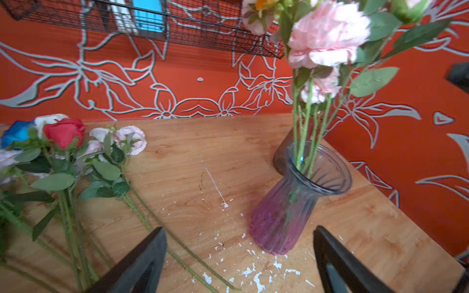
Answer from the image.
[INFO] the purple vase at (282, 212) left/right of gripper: Right
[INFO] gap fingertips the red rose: 378 mm
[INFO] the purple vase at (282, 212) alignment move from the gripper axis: Right: 78 mm, down: 142 mm
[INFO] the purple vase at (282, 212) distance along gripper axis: 140 mm
